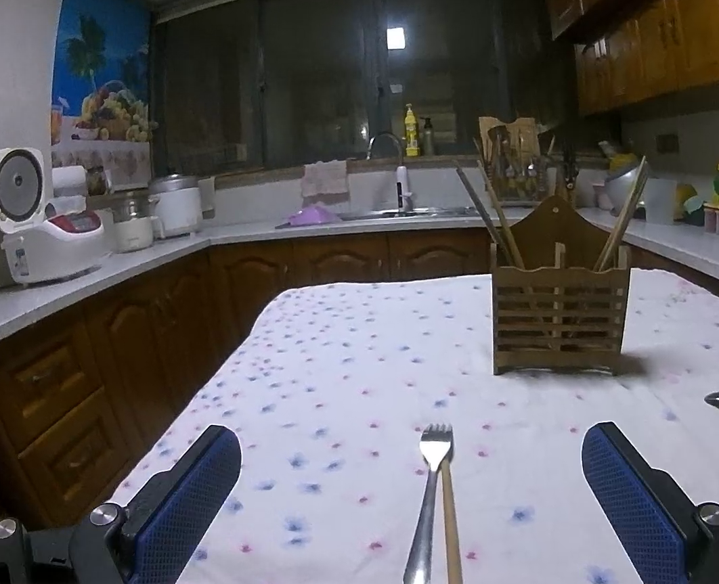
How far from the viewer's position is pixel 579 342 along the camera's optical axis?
0.388m

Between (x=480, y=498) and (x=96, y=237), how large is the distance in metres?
1.226

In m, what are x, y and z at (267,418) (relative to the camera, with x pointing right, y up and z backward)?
(-0.089, -0.118, -0.376)

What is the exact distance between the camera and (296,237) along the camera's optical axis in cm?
152.2

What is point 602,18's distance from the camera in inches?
50.01

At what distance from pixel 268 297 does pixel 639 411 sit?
142.9cm

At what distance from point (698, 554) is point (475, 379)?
1.229 ft

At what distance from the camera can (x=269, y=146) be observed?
2160 mm

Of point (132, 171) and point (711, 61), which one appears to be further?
point (132, 171)

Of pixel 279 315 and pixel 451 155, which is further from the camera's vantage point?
pixel 451 155

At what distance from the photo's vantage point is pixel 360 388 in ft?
1.374

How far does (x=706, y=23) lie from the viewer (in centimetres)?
68.5

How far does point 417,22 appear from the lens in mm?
1895

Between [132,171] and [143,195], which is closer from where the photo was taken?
[143,195]

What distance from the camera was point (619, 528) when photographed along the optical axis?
0.072 meters

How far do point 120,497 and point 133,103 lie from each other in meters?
2.353

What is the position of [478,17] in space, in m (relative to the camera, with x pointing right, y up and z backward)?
(0.589, 1.484, -1.831)

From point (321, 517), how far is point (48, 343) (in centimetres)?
87.8

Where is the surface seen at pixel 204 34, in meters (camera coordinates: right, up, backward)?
(-0.964, 1.525, -2.034)

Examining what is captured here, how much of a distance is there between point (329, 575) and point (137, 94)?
254.3 cm

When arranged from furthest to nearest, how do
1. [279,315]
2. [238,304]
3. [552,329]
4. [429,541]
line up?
[238,304] → [279,315] → [552,329] → [429,541]

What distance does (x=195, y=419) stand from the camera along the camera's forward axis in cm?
37.9

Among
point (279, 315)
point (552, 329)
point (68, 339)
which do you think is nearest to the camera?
point (552, 329)
